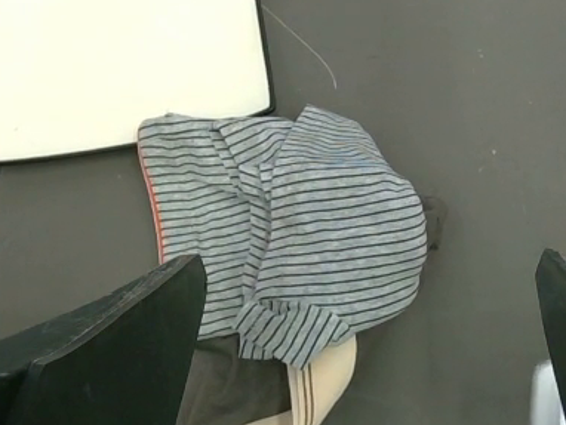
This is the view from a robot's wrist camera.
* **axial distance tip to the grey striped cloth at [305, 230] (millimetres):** 117
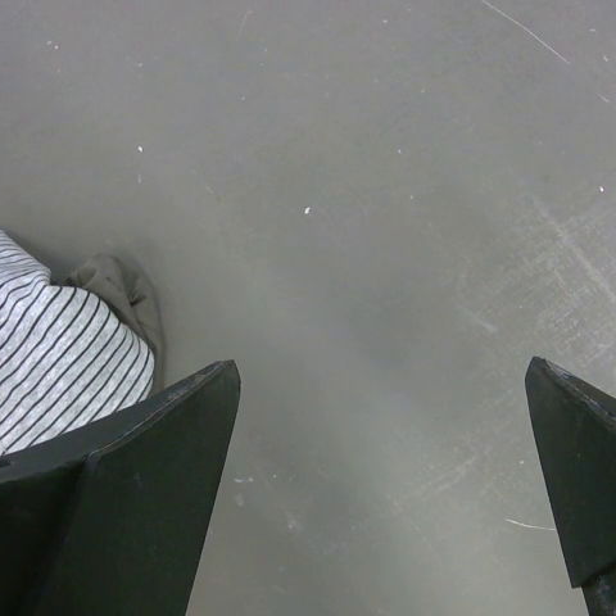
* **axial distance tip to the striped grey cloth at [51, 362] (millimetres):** 50
